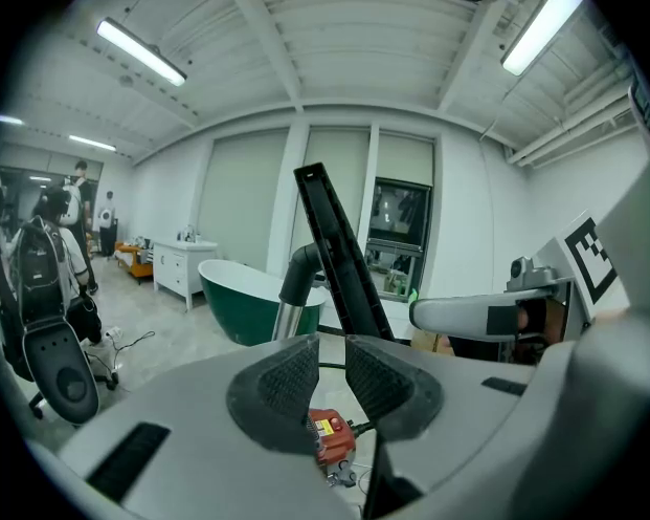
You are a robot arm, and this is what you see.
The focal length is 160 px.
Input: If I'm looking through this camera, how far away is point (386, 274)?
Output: 71.6in
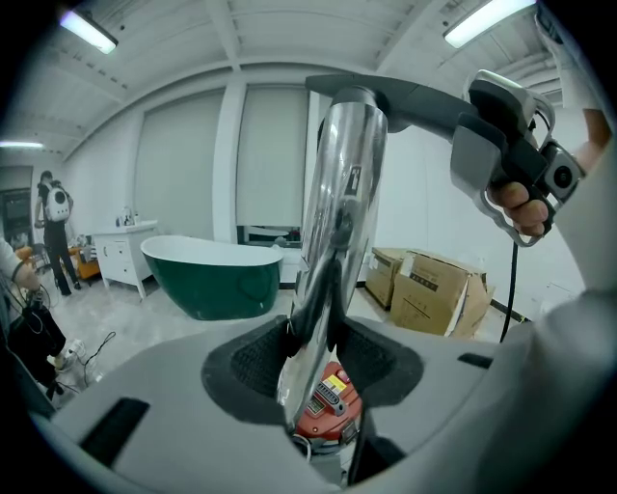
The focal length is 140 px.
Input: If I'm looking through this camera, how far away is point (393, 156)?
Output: 57.8in
